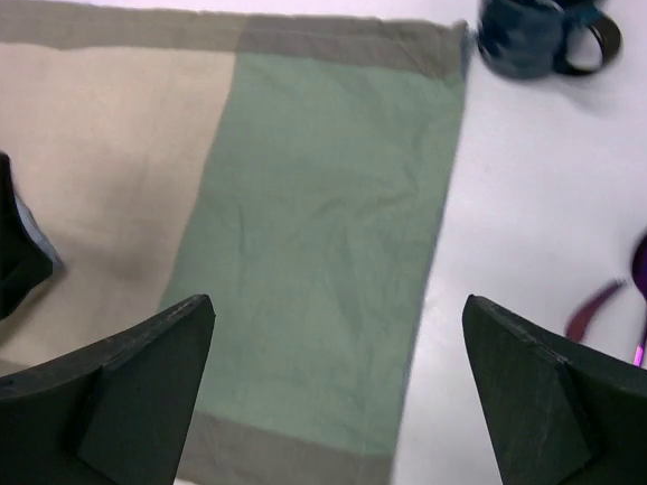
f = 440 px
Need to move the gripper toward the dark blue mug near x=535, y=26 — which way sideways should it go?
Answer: right
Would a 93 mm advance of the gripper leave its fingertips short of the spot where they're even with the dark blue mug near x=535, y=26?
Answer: yes
